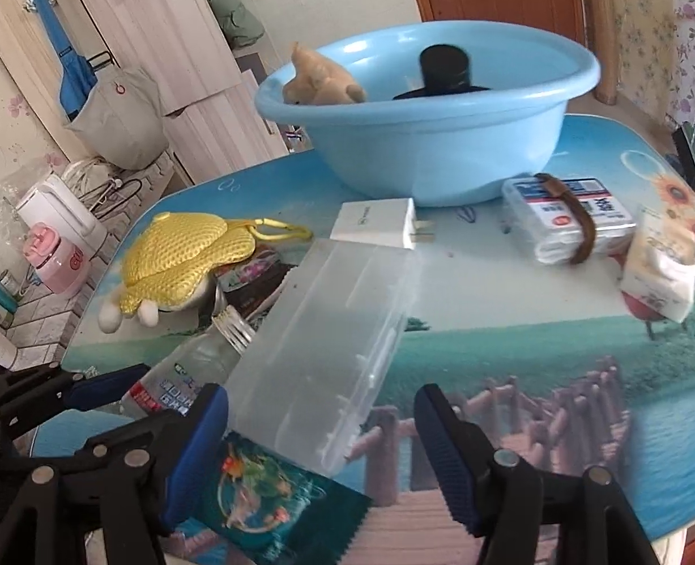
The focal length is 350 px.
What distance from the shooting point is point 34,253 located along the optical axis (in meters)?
0.451

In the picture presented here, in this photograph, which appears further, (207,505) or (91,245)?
(91,245)

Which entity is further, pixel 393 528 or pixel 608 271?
pixel 608 271

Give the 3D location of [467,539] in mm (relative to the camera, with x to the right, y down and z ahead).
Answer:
(49, 99, 103)

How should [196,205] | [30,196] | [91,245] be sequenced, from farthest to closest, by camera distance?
[91,245] > [30,196] > [196,205]

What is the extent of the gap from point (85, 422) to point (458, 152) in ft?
0.998

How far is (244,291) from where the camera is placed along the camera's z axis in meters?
0.193

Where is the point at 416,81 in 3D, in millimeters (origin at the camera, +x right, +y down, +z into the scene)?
(71, -199, 300)

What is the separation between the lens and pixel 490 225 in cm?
20.7

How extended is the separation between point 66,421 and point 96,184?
0.901 meters

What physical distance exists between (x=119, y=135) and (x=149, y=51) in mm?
257

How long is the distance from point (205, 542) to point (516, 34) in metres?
0.426

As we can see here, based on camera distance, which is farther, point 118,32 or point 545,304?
point 118,32

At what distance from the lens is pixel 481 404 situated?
13.9 centimetres

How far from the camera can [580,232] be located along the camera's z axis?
15.0 cm

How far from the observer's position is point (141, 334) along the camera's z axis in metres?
0.230

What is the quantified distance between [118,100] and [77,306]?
0.571 metres

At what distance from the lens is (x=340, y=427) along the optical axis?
0.415ft

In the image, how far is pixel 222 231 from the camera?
0.679 ft

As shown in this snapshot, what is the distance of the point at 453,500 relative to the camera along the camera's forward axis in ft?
0.238

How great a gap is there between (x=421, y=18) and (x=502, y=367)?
1641mm

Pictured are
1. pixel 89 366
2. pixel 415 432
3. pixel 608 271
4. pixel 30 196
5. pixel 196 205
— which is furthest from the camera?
pixel 30 196

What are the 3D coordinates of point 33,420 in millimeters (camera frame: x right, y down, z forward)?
(-177, 77, 124)
